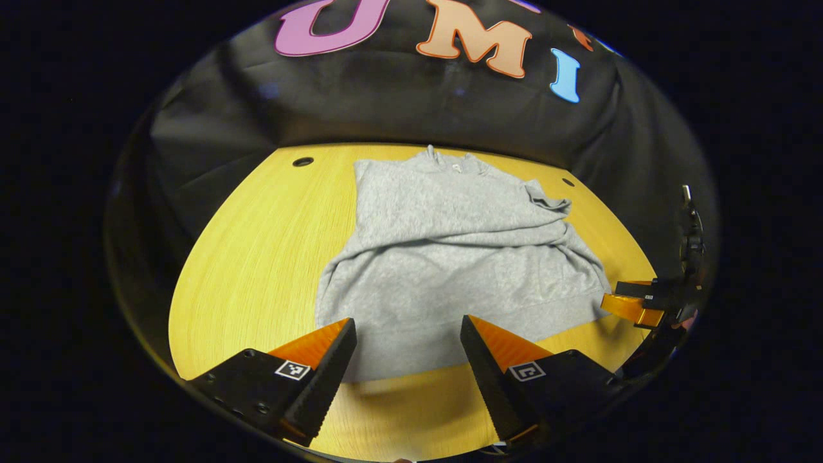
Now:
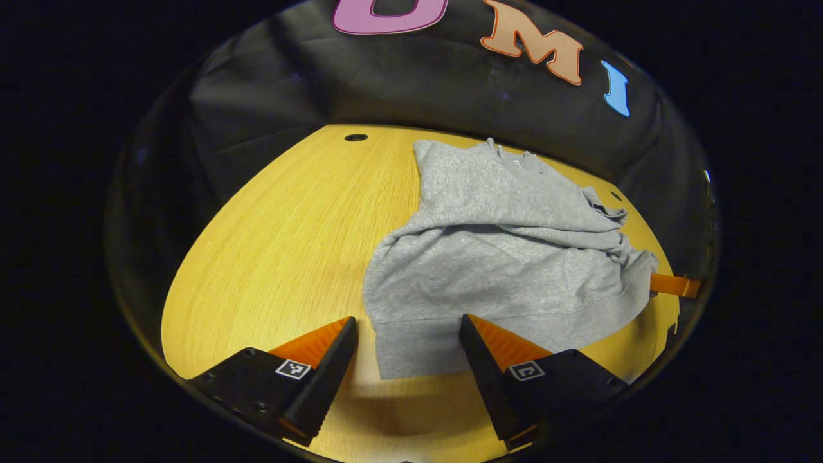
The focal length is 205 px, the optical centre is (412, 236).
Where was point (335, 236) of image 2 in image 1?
[287, 265]
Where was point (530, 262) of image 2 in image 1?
[459, 269]
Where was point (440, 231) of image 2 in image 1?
[371, 253]
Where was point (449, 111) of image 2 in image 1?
[389, 123]
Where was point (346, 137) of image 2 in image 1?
[294, 162]
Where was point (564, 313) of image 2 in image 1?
[497, 315]
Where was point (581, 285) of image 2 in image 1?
[520, 284]
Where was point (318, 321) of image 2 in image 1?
[284, 335]
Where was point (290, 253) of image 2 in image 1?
[255, 282]
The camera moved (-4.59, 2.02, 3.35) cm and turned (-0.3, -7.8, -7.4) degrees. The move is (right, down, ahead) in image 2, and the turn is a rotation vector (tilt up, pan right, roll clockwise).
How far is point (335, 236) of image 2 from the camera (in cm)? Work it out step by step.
Same point in image 1: (287, 265)
Lens distortion: too large to triangulate
Estimated depth ≈ 20.0 cm
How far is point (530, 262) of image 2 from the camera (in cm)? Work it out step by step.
Same point in image 1: (459, 269)
Lens distortion: too large to triangulate
Estimated depth ≈ 19.2 cm
